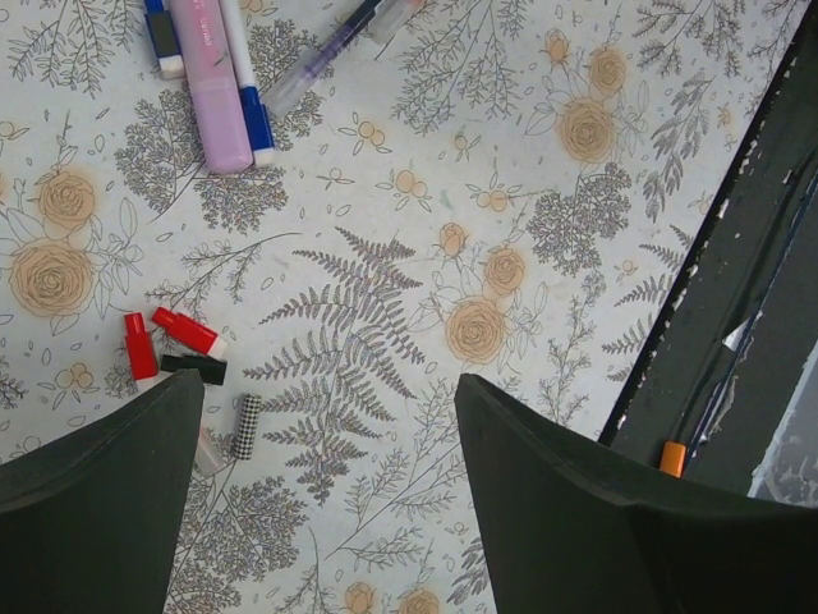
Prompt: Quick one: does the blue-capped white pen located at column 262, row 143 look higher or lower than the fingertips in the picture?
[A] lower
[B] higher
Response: [B]

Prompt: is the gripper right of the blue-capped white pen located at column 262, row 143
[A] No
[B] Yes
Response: [B]

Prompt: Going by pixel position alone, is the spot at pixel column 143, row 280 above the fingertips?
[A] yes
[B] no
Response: [A]

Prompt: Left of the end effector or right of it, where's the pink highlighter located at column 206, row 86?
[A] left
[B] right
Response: [A]

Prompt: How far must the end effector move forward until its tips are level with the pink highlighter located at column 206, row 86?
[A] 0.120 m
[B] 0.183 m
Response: [B]

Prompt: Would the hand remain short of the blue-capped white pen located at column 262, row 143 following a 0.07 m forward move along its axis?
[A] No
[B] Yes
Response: [B]

